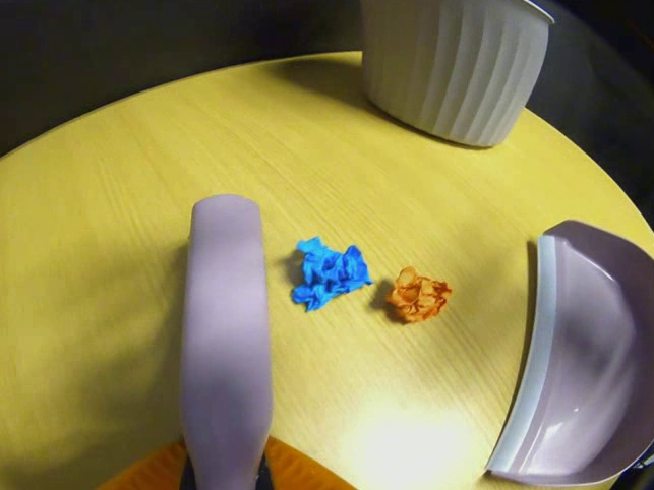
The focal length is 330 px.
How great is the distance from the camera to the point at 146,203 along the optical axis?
0.215 meters

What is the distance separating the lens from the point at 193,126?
0.920 feet

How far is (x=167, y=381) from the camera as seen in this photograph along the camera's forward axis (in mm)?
143

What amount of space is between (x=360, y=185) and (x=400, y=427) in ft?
0.635

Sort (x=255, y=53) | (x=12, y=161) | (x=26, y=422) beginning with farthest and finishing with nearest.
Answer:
(x=255, y=53) > (x=12, y=161) > (x=26, y=422)

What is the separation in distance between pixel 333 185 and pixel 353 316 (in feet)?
0.387

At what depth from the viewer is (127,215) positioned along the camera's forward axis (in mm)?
206

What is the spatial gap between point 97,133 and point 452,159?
36.5 cm

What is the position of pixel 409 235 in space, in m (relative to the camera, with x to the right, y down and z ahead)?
(0.060, -0.009, 0.232)

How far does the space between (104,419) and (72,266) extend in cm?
12.3

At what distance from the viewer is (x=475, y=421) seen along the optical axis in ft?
0.521

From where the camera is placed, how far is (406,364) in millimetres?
174

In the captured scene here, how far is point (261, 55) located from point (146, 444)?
482mm

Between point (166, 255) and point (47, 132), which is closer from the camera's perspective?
point (166, 255)

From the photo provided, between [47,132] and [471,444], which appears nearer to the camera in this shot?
[471,444]

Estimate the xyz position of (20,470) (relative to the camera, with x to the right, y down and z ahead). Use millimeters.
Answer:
(-170, 150, 79)

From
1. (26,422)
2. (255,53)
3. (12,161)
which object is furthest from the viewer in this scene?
(255,53)

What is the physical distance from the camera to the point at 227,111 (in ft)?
0.993

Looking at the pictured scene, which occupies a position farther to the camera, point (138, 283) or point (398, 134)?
point (398, 134)

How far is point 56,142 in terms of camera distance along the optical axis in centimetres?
25.5

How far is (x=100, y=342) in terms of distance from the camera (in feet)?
0.482

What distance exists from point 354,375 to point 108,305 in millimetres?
155

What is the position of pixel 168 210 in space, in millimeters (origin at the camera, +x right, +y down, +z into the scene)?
(-111, -31, 213)
